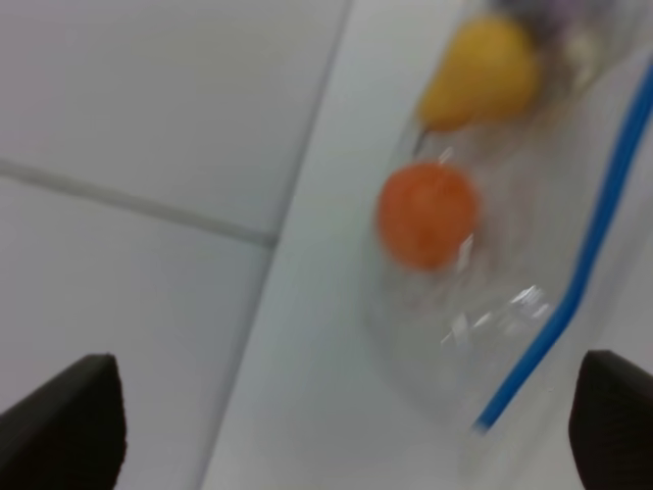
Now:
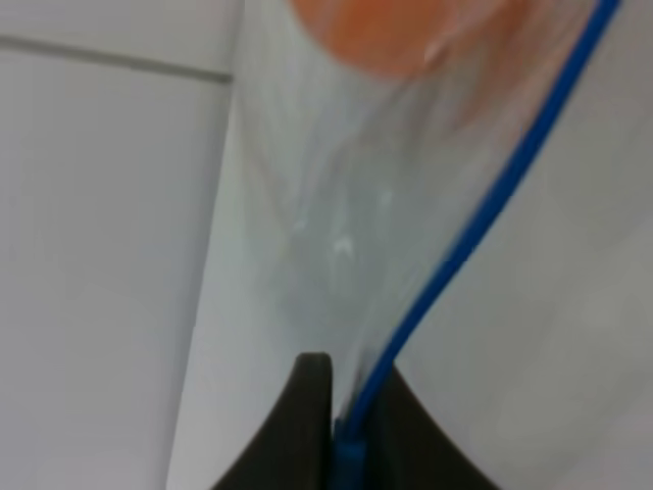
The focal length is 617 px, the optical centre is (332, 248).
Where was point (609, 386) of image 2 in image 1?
[504, 425]
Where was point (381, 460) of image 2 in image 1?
on the gripper
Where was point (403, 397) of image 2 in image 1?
on the gripper
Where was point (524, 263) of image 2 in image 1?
[463, 378]
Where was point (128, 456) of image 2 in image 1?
out of view
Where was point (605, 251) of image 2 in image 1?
[497, 369]
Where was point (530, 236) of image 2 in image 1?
[465, 366]
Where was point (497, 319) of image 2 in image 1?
[452, 406]
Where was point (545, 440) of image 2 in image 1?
[479, 457]
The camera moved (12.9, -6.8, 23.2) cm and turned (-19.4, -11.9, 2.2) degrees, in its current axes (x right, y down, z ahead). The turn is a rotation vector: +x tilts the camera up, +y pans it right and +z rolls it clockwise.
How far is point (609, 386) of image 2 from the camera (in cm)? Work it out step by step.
Match in image 1: (504, 425)
Lens distortion: small
Corrected for the turn = (504, 425) rotated by (19.4, 11.9, -2.2) degrees = (647, 207)
Parallax in y = 207 - 386 = -179 px
Pixels from centre = 207 - 248 = -41 px
Depth = (focal length * move down - pixels from centre * move ahead) / parallax = (617 * (-6.8) - (-41) * 23.2) / (-179) = (-4195.6 - (-951.2)) / (-179) = -3244.4 / (-179) = 18.1 cm
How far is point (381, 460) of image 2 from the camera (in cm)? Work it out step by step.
Match in image 1: it moves with the camera, so can't triangulate
Depth by eye ~ 9.6 cm
